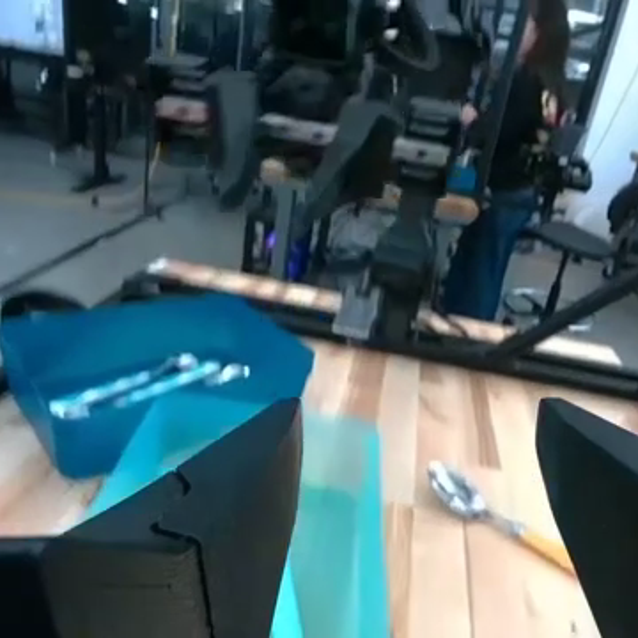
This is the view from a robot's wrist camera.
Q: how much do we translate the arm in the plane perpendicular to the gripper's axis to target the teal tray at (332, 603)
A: 3.5 centimeters to the left, then 25.7 centimeters down
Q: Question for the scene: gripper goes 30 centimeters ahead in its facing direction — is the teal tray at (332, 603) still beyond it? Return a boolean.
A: False
